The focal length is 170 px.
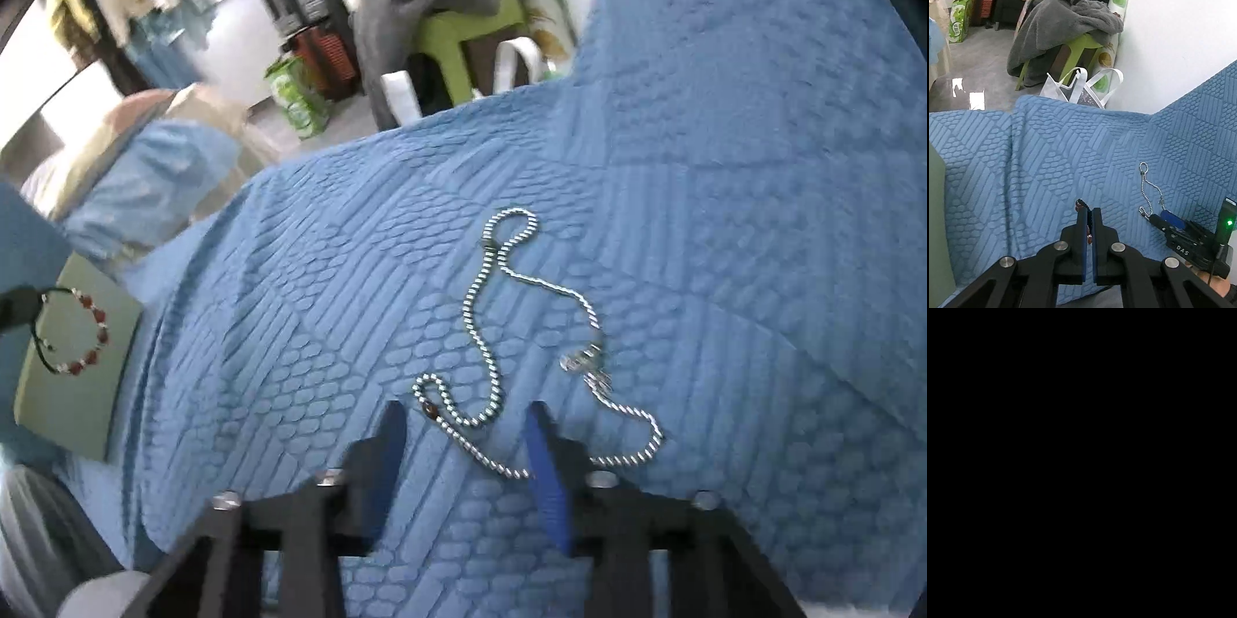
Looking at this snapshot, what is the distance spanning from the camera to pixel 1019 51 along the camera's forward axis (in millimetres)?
651

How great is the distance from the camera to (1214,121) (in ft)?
0.997

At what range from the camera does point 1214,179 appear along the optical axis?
11.71 inches

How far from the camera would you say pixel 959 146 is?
0.218m

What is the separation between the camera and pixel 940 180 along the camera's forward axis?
6.48 inches

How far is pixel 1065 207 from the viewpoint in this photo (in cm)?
24.9

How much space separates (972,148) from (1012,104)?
64.1 centimetres

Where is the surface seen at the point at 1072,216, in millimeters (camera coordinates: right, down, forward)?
(-16, 92, 246)

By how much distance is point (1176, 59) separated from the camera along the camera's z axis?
463 millimetres

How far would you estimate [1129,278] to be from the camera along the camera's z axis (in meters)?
0.053

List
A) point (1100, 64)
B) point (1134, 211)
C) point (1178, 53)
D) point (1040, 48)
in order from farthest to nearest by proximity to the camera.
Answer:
point (1100, 64) → point (1040, 48) → point (1178, 53) → point (1134, 211)

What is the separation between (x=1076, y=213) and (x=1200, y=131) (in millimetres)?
330

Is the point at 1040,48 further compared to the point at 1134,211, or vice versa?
the point at 1040,48

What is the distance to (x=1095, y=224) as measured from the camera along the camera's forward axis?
3.75 inches

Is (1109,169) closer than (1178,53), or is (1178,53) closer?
(1109,169)

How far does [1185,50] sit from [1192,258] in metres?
0.583

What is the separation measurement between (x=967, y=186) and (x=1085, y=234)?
198 mm

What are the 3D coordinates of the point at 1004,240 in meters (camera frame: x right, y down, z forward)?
(-0.102, 0.109, 0.187)

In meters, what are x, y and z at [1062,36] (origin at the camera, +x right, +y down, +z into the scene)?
(-0.073, -0.408, 0.499)

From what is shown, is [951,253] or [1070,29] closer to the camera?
[951,253]

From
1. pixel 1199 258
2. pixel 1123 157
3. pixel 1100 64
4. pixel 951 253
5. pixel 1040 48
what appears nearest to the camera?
pixel 951 253

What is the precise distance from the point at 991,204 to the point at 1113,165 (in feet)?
0.745

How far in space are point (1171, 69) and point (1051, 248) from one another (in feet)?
2.044
